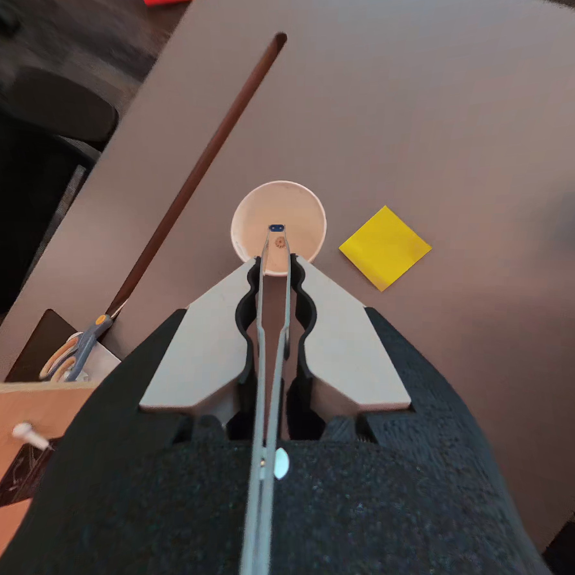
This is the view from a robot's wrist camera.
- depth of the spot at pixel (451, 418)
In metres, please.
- Estimated at 0.063 m.
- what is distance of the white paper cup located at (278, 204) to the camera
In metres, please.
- Its depth is about 0.247 m.
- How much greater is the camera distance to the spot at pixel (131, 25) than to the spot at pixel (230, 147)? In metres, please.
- Roughly 0.853 m farther from the camera.
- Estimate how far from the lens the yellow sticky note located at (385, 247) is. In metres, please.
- I'd estimate 0.328 m.
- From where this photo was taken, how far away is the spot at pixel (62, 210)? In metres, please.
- Around 1.166 m.
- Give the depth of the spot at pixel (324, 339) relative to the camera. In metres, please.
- Roughly 0.083 m.
